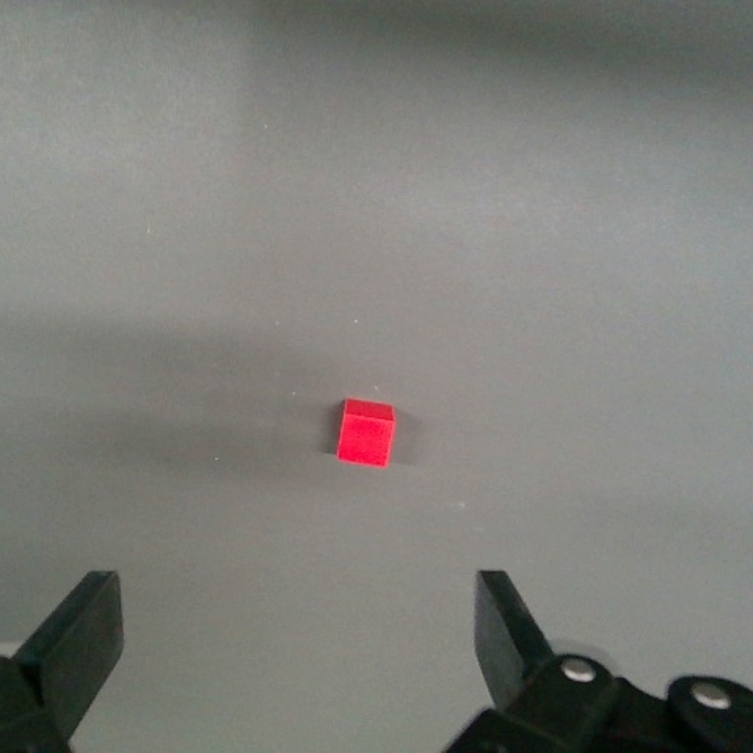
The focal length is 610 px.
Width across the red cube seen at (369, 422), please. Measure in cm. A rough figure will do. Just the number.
4
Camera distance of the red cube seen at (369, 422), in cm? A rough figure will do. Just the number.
42
